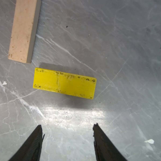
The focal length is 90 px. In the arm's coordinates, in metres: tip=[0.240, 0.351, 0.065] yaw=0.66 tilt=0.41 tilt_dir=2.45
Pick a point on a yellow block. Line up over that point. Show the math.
Yellow block: pixel (65, 83)
Going straight down, the gripper lands at: (71, 109)
Gap right in the picture ≈ -0.010 m
Gap up in the picture ≈ 0.042 m
Picture right, in the arm's axes = (cos(yaw), sin(yaw)) = (cos(0.66), sin(0.66)) = (0.790, 0.613)
Picture up, in the arm's axes = (-sin(yaw), cos(yaw)) = (-0.613, 0.790)
Move = gap right · picture right + gap up · picture up = -0.010 · (0.790, 0.613) + 0.042 · (-0.613, 0.790) = (-0.034, 0.027) m
Target = tip + move = (0.240, 0.351) + (-0.034, 0.027) = (0.206, 0.378) m
Length of the move = √((-0.034)² + 0.027²) = 0.043 m
Lined up before moving (within 0.02 m)? 0.043 ≥ 0.02, so no
